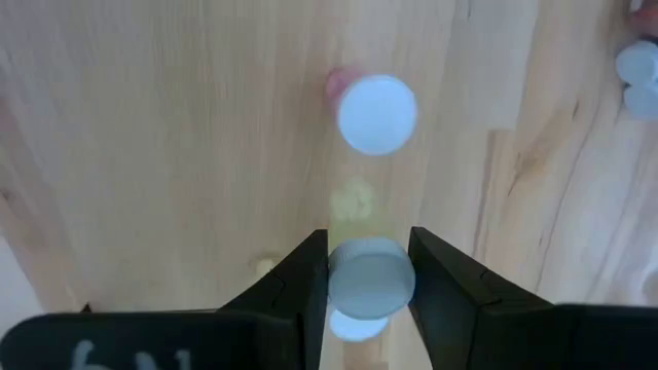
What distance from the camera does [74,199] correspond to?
214mm

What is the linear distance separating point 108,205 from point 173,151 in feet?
0.21

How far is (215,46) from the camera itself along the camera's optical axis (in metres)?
0.18

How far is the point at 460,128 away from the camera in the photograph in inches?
9.12

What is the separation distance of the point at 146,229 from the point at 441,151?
0.21m

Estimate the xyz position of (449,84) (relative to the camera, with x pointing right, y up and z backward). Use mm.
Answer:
(77, 67, -216)

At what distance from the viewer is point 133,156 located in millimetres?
199

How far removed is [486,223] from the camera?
0.892 feet

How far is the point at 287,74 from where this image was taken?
0.628 feet

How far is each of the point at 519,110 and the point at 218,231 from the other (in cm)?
22.7

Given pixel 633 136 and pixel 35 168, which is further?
pixel 633 136

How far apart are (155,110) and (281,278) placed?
0.16 m

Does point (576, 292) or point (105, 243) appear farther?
point (576, 292)

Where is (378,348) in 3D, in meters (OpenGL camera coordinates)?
(0.046, -0.157, -0.322)

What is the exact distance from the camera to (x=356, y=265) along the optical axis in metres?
0.09

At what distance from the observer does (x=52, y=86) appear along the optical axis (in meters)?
0.18

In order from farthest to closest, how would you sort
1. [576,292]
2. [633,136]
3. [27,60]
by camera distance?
[576,292] > [633,136] > [27,60]
